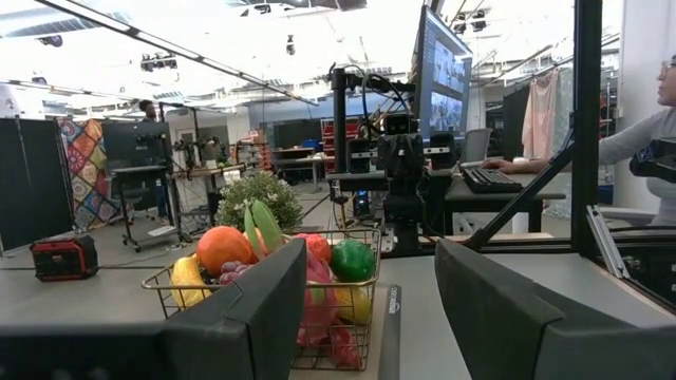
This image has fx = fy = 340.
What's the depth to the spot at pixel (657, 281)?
about 44.0 centimeters
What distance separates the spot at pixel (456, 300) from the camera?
about 8.9 centimeters
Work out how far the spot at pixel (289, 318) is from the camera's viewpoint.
about 8.2 centimeters
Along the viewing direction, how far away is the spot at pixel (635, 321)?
about 37.0 centimeters
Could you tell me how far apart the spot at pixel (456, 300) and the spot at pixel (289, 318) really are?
about 4.3 centimeters
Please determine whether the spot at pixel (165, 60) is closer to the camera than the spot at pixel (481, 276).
no
